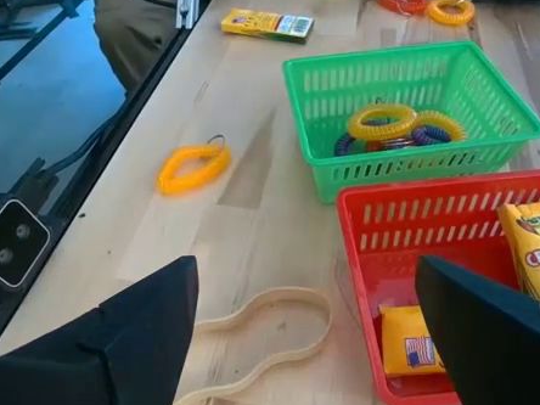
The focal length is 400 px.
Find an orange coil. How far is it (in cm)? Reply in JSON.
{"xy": [400, 1], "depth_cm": 45.7}
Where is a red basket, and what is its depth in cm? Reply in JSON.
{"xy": [431, 218], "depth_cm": 23.7}
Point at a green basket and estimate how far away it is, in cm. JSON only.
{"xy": [442, 78], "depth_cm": 32.3}
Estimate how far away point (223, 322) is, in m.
0.230
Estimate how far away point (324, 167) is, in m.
0.237
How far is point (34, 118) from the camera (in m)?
1.696
